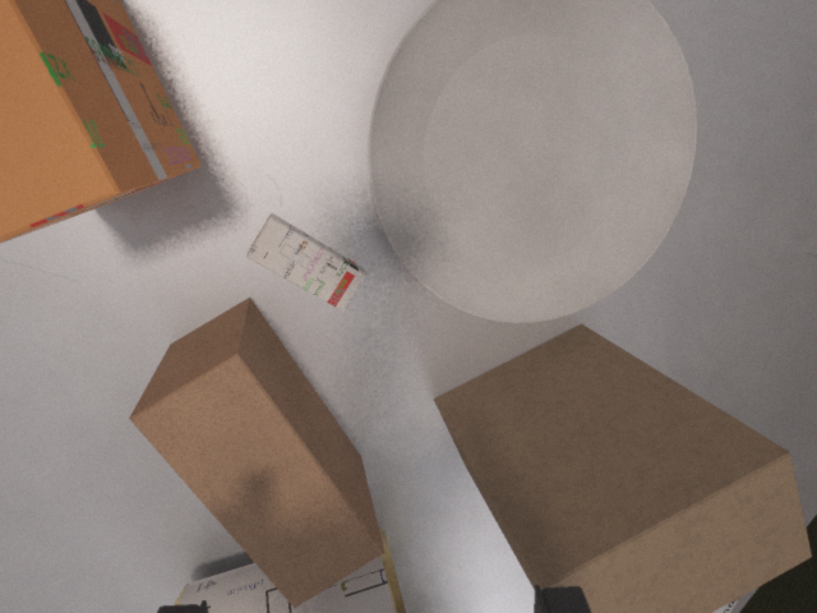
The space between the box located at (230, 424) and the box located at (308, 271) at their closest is 20 mm.
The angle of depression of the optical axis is 70 degrees.
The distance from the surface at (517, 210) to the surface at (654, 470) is 142 mm.
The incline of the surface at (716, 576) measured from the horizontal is 0 degrees.
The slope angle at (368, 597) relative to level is 51 degrees.
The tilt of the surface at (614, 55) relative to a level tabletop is 18 degrees.
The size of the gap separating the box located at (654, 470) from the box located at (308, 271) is 77 mm.
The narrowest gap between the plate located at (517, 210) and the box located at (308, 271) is 17 mm.
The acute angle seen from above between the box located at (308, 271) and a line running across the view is 34 degrees.
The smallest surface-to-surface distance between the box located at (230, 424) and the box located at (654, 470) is 50 mm.
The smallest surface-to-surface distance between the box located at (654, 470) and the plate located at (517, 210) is 15 mm.
